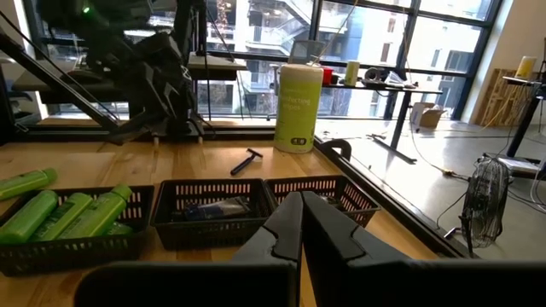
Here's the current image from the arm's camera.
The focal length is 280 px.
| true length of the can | 216mm. |
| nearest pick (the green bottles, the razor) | The green bottles. |
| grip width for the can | 99mm. |
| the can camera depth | 663mm. |
